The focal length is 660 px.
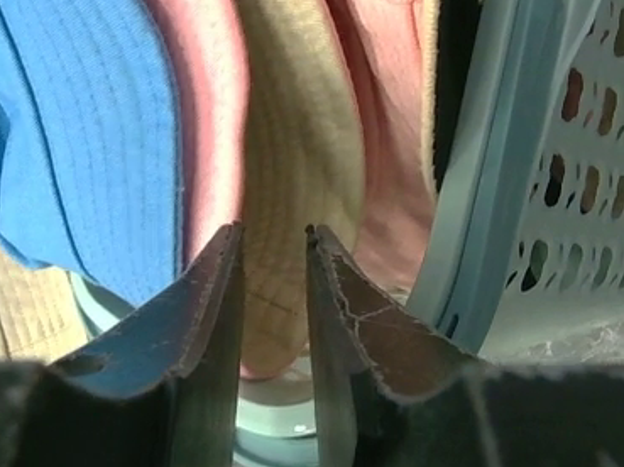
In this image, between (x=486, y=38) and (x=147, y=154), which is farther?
(x=147, y=154)

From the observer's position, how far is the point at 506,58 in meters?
0.125

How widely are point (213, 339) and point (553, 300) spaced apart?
0.120 meters

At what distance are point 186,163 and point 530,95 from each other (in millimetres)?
78

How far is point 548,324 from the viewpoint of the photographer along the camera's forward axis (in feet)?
0.641

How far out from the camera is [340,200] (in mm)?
169

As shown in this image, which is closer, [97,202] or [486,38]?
[486,38]

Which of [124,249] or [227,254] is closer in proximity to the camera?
[227,254]

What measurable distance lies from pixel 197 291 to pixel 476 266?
0.054 m

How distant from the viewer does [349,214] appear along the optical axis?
17.1 centimetres

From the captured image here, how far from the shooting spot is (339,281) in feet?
0.362

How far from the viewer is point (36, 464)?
0.038 meters

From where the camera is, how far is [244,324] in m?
0.165

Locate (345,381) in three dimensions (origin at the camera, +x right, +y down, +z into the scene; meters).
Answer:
(0.004, 0.019, 0.087)

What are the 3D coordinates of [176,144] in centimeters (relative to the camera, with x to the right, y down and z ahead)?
(-3.2, -2.1, 15.2)

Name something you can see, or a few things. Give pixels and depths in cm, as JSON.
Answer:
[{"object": "basket wall", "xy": [621, 51], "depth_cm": 17.9}, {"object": "beige brim", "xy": [291, 102], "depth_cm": 15.6}]

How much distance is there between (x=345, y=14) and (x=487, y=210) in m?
0.056

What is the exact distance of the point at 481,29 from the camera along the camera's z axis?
126 mm
